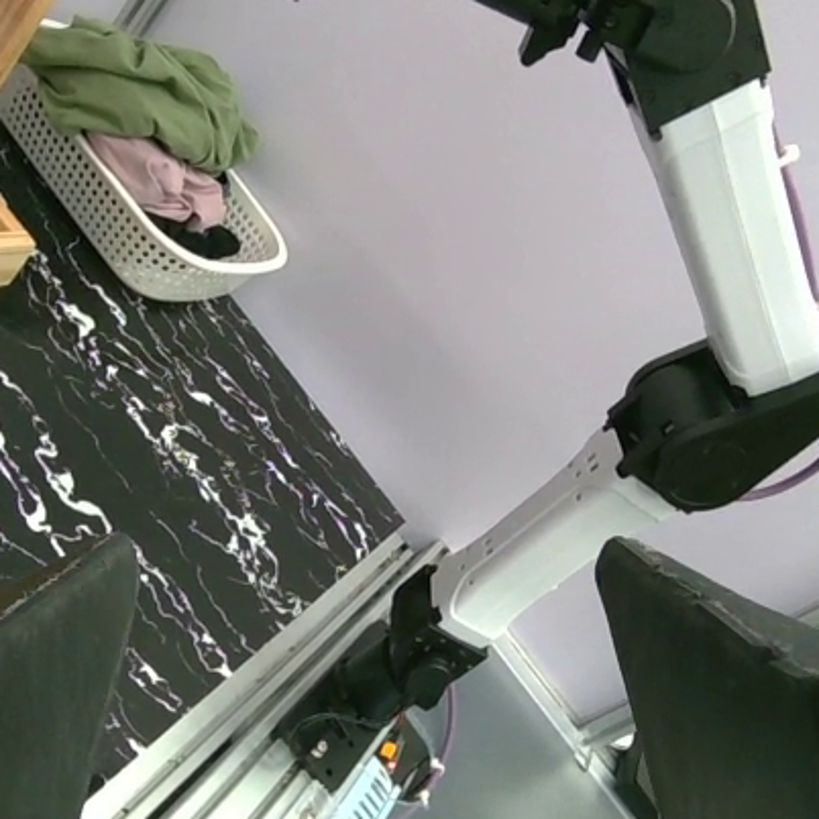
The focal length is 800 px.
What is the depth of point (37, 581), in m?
0.114
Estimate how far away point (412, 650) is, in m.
0.622
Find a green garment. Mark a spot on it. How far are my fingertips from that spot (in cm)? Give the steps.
Where the fingertips would meet: at (373, 552), depth ≈ 14.9 cm
Green garment: at (117, 84), depth ≈ 74.0 cm
Forward = object depth - fingertip depth = 74.0 - 14.9 = 59.1 cm
Right of the fingertips ≈ -24.9 cm
Down from the fingertips ≈ -36.2 cm
Distance = sqrt(forward^2 + right^2 + down^2) = sqrt(59.1^2 + (-24.9)^2 + (-36.2)^2) = 73.6 cm
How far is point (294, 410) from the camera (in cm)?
92.9
